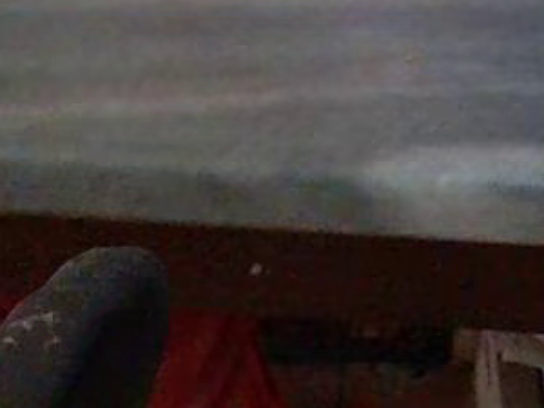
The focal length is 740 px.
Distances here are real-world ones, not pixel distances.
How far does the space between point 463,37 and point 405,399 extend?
2.551ft

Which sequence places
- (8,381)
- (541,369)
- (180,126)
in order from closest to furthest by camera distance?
(8,381)
(180,126)
(541,369)

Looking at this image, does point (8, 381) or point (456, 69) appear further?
point (456, 69)

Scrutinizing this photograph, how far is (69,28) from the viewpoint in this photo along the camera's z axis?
0.200m

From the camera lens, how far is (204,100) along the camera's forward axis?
0.177 metres

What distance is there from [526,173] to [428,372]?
2.668 feet

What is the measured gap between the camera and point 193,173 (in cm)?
16.2

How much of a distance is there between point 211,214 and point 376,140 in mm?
40

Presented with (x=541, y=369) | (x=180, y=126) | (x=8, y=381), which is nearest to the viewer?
(x=8, y=381)

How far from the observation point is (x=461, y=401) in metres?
0.895

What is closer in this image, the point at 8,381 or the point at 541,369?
the point at 8,381

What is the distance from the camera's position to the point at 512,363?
0.697 m

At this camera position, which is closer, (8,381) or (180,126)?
(8,381)

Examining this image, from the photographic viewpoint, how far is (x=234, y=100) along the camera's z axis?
17.6 cm

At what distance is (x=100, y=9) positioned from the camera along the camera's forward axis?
20.6 cm

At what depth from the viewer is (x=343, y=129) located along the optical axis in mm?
167

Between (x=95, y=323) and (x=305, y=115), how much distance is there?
10.3cm

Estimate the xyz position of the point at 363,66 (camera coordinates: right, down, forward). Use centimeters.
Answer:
(2.3, -3.3, 18.2)

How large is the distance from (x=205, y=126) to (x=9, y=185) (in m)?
0.045

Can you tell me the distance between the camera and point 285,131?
0.551 ft

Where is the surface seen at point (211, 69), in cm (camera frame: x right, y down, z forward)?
(-1.5, -3.3, 18.4)

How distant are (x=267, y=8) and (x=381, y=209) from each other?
7.5cm

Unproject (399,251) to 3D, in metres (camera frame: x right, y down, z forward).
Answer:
(0.028, 0.010, 0.156)
